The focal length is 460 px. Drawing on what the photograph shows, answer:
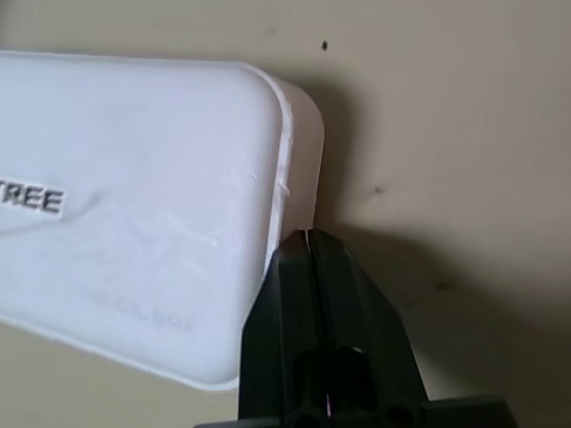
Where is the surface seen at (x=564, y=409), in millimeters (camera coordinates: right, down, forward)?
(75, 53, 119)

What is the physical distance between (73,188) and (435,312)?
0.119 m

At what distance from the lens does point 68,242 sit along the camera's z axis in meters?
0.156

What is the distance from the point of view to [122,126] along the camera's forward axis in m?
0.139

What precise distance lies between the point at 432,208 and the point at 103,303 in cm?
10.4

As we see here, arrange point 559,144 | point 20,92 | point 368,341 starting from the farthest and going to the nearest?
point 20,92 → point 559,144 → point 368,341

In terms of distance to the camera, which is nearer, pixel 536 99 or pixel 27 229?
pixel 536 99

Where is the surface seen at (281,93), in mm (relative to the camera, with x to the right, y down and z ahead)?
(-1, -32, 123)

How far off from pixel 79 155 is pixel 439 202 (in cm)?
11.2

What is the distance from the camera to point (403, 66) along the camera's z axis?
0.142 m

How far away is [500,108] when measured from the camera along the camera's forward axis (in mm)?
128

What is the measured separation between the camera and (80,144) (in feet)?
0.486

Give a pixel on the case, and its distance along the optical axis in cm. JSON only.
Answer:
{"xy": [119, 211], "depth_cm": 13.9}

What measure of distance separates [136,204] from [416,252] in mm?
84

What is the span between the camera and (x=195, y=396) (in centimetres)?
17.5

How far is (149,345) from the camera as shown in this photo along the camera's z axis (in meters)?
0.136

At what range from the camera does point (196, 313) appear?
0.126 m
